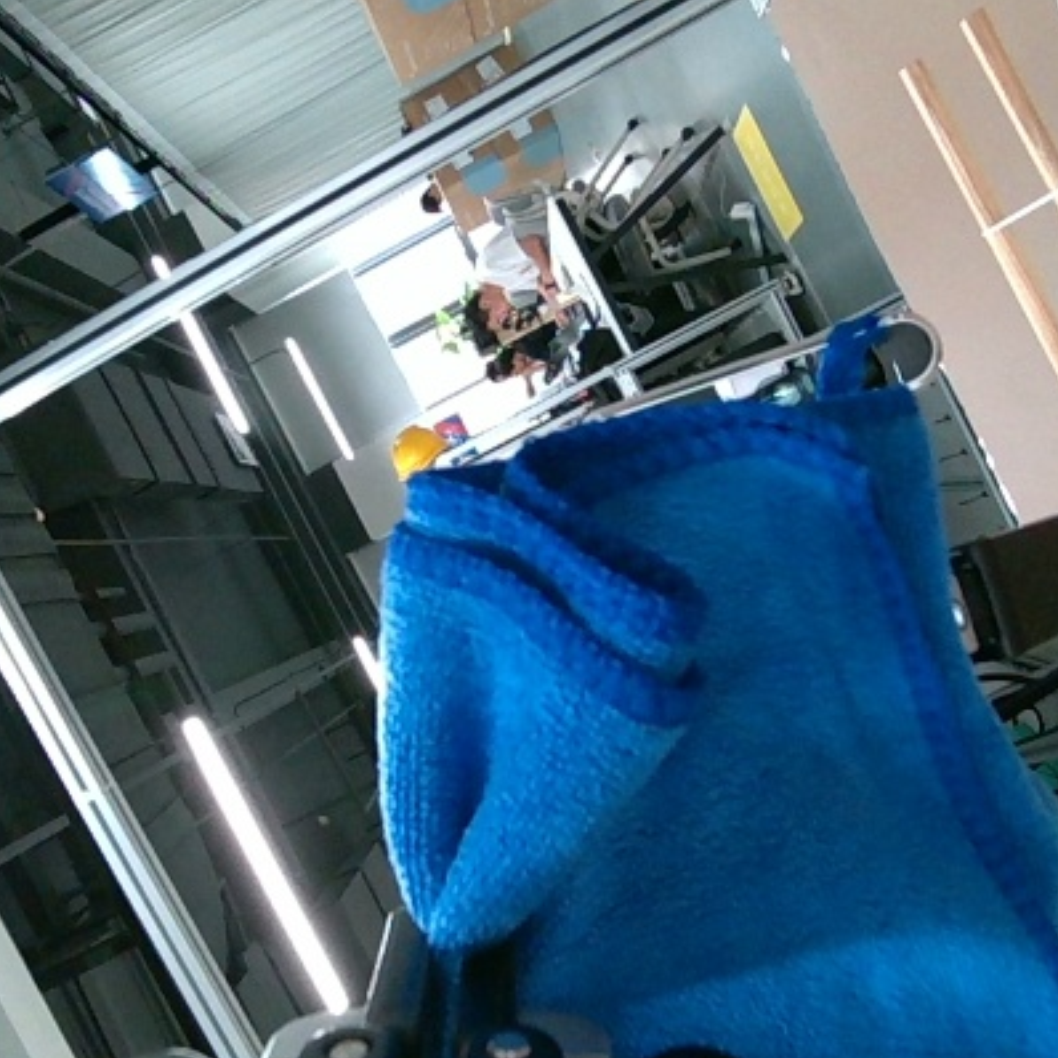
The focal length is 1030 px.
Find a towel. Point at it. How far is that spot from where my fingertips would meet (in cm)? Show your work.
Where the fingertips would meet: pixel (454, 966), depth ~ 16.4 cm
Towel: pixel (729, 777), depth ~ 14.0 cm
Ahead = object depth - fingertip depth = 14.0 - 16.4 = -2.4 cm
Right of the fingertips ~ 3.9 cm
Down from the fingertips ~ -3.4 cm
Total distance = sqrt(ahead**2 + right**2 + down**2) = sqrt((-2.4)**2 + 3.9**2 + (-3.4)**2) = 5.7 cm
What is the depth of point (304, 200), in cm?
118.7
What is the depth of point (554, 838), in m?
0.132
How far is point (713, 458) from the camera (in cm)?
14.0
